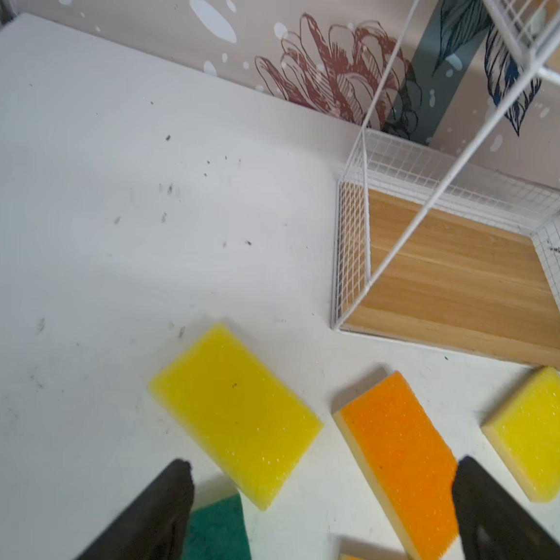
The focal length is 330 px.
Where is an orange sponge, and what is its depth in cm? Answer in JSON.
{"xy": [402, 465], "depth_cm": 25.9}
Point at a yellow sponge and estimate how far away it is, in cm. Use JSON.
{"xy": [234, 411], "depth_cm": 23.8}
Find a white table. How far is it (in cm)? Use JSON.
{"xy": [58, 253], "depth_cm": 27.8}
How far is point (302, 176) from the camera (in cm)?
41.6
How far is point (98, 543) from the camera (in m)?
0.07
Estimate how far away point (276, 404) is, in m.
0.25
